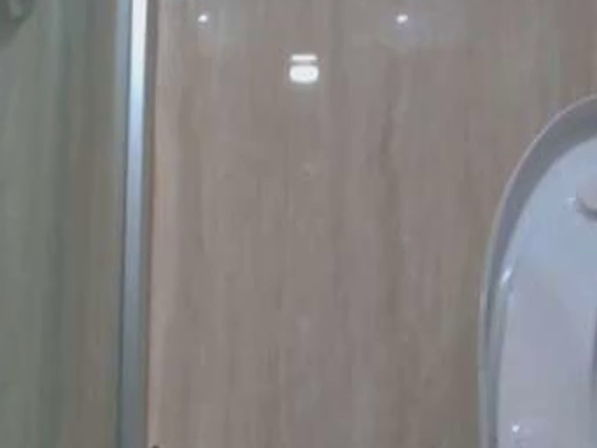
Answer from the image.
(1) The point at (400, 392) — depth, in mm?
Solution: 750mm
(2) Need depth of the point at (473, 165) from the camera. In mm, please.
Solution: 811mm
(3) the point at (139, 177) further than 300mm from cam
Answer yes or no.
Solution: yes
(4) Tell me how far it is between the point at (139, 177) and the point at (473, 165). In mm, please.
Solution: 468mm
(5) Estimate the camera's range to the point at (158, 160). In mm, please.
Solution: 823mm
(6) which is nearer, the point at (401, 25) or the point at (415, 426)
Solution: the point at (415, 426)
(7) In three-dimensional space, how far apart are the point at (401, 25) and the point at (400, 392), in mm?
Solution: 401mm
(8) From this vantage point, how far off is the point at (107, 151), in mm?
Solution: 747mm
